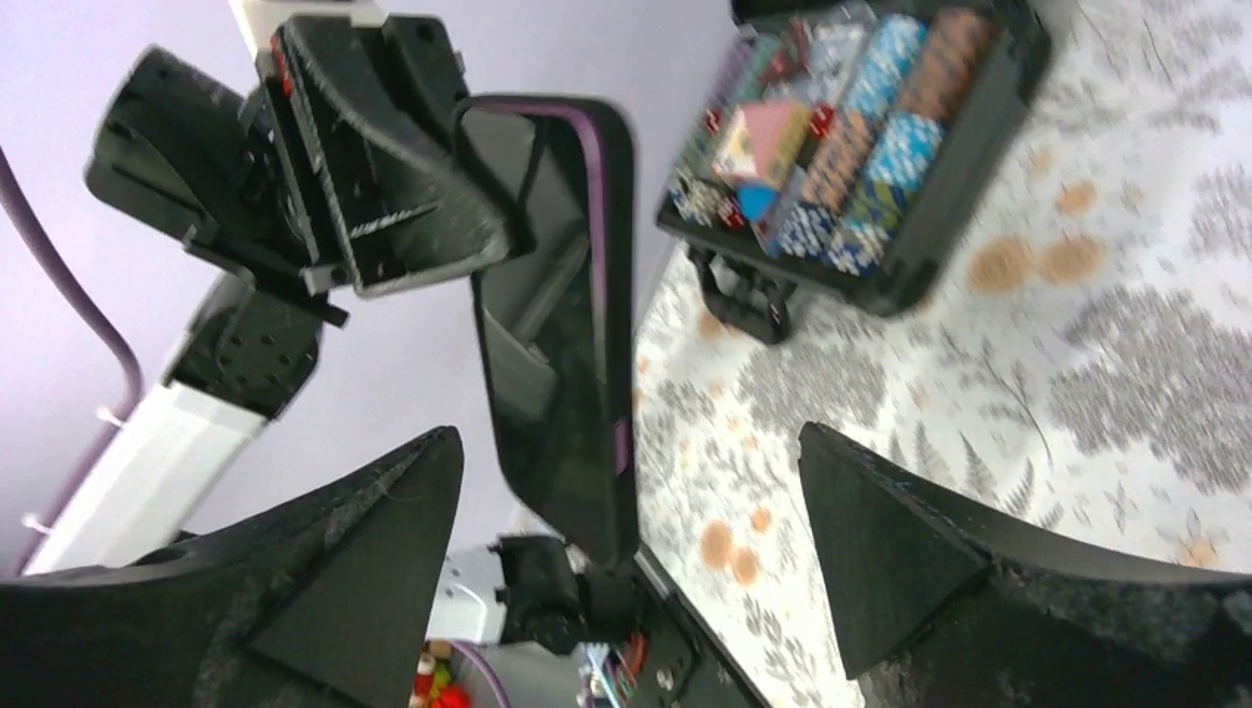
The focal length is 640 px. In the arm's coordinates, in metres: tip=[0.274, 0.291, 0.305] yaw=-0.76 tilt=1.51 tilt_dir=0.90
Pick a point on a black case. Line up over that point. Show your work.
Black case: pixel (889, 291)
Spot straight below the gripper: (1165, 600)
Error right in the image: about -0.059 m
Error up in the image: about 0.197 m
Image right, in the arm's axes = (cos(yaw), sin(yaw)) = (cos(-0.76), sin(-0.76)) = (0.725, -0.689)
Image up, in the arm's axes = (-sin(yaw), cos(yaw)) = (0.689, 0.725)
Move = error right * image right + error up * image up = -0.059 * (0.725, -0.689) + 0.197 * (0.689, 0.725) = (0.093, 0.183) m
New position = tip + move = (0.274, 0.291) + (0.093, 0.183) = (0.367, 0.474) m
Length of the move = sqrt(0.093^2 + 0.183^2) = 0.205 m
Already lined up (within 0.02 m)? 0.205 >= 0.02, so no
